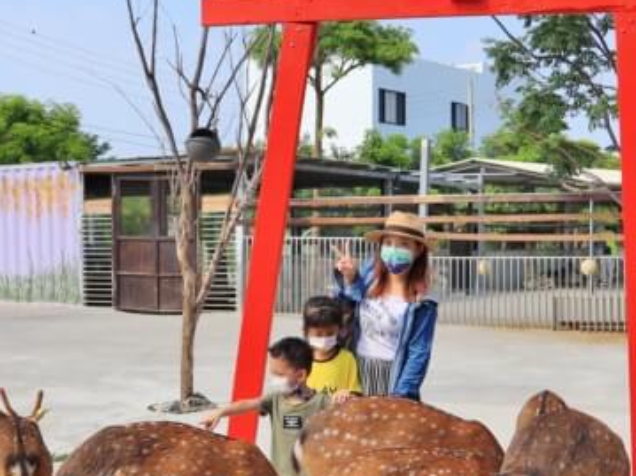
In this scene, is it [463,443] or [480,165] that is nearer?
[463,443]

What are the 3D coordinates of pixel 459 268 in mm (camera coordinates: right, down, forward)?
(2413, 519, 20280)

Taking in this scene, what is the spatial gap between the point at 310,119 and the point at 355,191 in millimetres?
21922

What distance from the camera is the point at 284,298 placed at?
20.9 metres

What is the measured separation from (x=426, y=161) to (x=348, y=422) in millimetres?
17616

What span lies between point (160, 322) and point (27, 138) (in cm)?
2007

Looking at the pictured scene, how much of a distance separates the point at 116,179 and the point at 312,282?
15.7 ft

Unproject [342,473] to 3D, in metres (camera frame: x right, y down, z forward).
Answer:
(0.10, 1.00, 5.01)

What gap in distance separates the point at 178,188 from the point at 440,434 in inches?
269

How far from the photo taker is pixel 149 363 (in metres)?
14.1

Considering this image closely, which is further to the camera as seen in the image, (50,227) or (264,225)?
(50,227)

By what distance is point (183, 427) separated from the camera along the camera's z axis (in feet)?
16.2

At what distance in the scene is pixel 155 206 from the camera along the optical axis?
878 inches

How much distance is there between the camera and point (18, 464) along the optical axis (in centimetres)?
531

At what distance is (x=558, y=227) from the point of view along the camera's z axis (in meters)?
19.9

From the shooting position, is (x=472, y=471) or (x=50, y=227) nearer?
(x=472, y=471)

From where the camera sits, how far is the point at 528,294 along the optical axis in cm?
1859

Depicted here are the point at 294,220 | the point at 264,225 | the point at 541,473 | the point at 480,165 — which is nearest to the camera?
the point at 541,473

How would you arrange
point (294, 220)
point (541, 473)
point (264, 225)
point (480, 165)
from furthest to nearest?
point (480, 165)
point (294, 220)
point (264, 225)
point (541, 473)

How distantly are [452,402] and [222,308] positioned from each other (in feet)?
37.0

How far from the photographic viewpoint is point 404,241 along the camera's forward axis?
5.85 metres

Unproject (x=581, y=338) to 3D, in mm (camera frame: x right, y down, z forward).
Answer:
(3767, 1446, 16957)

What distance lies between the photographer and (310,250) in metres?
20.6
